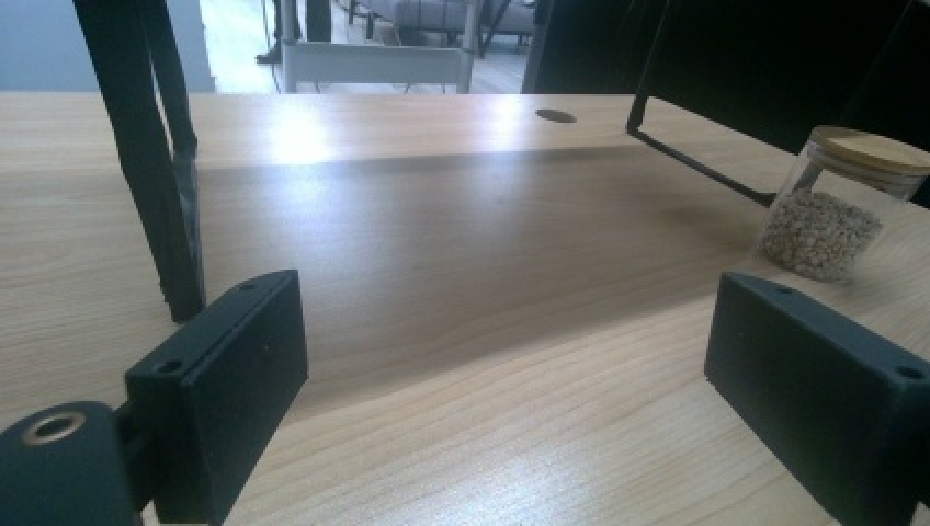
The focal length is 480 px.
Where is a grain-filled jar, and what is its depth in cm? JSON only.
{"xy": [860, 172], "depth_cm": 29.0}
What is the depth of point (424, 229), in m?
0.32
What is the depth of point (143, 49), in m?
0.15
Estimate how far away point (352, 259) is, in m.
0.28
